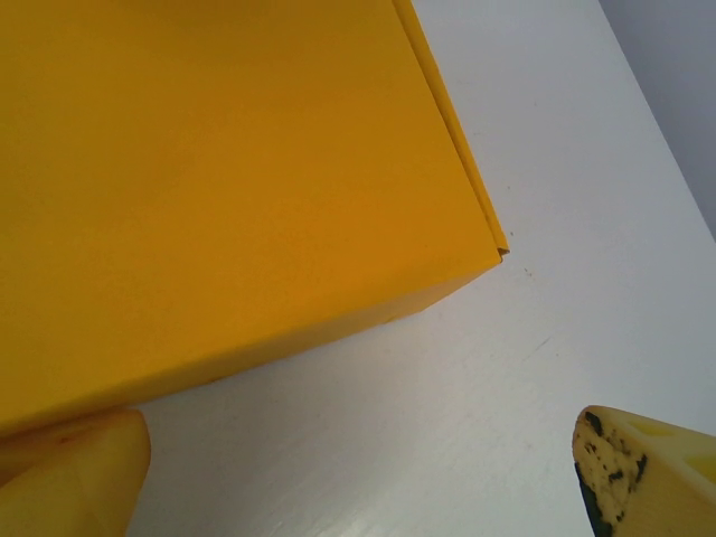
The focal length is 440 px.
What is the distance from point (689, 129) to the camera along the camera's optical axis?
0.476 metres

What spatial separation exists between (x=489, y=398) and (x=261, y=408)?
0.326ft

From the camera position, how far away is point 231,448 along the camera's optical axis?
0.113 m

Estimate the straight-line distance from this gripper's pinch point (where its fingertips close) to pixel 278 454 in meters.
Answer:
0.039

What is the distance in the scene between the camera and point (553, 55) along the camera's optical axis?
1.151 ft

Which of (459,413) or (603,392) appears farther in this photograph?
(603,392)

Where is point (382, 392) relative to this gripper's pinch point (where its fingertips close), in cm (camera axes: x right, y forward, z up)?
(0.7, 5.4, -0.7)

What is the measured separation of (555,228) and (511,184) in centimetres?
4.2

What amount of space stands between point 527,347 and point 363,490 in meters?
0.111

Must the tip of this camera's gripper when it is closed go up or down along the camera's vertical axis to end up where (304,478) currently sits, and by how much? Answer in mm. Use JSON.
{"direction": "down", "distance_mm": 24}

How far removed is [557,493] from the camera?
0.184m

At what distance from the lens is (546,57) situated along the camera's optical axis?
33.9cm

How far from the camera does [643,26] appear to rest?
486 millimetres

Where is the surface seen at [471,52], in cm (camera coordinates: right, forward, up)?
(7.2, 26.6, 13.2)

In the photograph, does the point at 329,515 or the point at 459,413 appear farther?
the point at 459,413

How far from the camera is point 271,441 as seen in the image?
0.394 ft

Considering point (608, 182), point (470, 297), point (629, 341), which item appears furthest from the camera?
point (608, 182)

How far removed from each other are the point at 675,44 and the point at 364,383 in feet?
1.803

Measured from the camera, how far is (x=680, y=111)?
0.478 m

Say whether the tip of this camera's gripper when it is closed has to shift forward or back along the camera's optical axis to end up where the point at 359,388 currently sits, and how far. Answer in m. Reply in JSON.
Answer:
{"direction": "forward", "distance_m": 0.049}

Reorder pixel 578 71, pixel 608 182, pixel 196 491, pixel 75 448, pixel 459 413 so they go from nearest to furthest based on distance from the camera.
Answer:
pixel 75 448
pixel 196 491
pixel 459 413
pixel 608 182
pixel 578 71

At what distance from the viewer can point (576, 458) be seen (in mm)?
92

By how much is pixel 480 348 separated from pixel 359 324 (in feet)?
0.256

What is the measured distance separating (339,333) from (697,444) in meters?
0.082

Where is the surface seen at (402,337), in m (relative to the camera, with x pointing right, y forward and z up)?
(0.018, 0.160, -0.025)

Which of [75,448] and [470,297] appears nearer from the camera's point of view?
[75,448]

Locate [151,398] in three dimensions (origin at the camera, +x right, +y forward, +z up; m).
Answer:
(-0.047, 0.102, -0.030)
